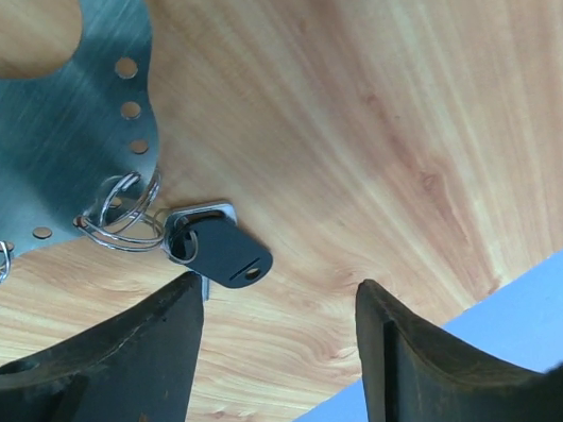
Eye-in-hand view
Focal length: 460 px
sideways move needed to align with the black-tagged key seen at x=226, y=257? [cm] No need to be exact. Leave out the unit. Count right as positive.
=> -2
